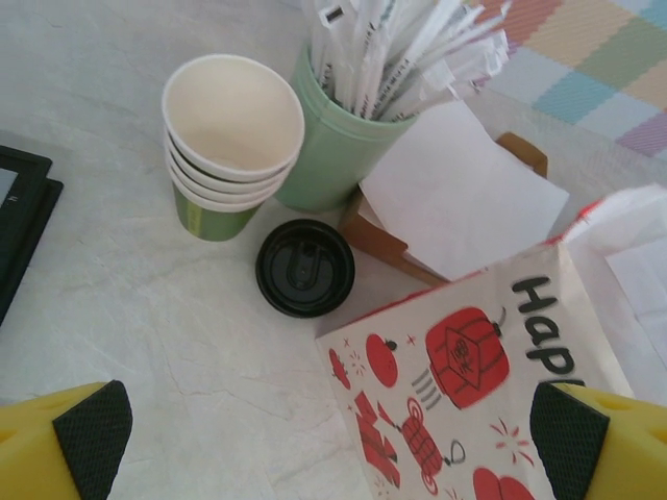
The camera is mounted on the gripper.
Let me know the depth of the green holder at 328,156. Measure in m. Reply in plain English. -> The depth is 0.333 metres.
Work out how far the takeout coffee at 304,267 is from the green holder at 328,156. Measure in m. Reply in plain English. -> About 0.108 metres, straight-line.
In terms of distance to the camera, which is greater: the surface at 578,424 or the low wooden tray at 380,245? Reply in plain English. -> The low wooden tray at 380,245 is further.
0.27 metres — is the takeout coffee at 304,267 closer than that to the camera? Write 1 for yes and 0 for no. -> 0
